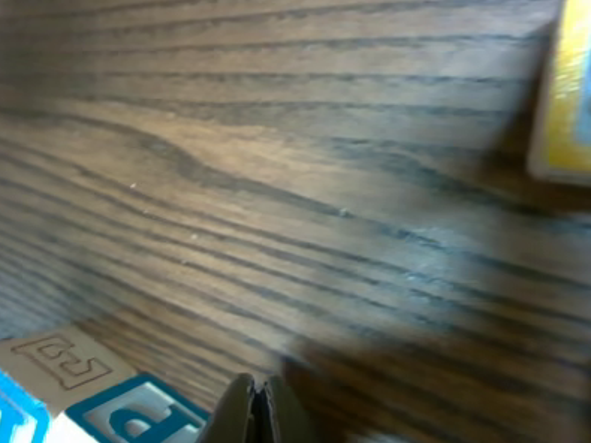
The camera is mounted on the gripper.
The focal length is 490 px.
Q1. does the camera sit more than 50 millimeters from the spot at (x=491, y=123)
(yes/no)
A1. yes

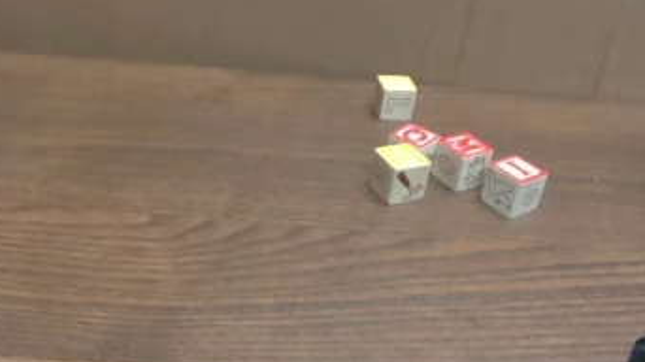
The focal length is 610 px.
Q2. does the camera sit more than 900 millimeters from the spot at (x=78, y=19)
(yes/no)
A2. no

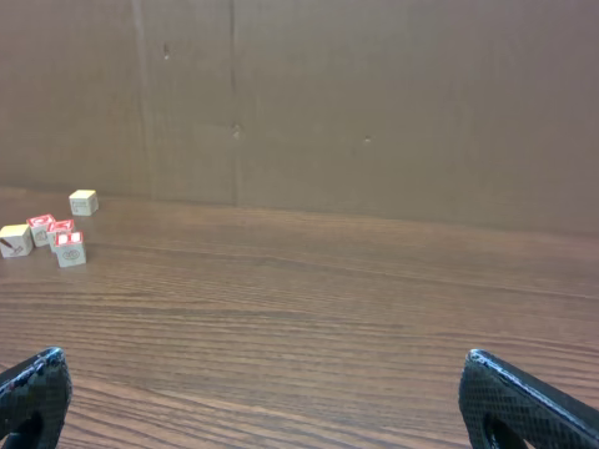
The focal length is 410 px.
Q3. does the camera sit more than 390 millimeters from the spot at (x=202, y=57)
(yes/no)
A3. yes

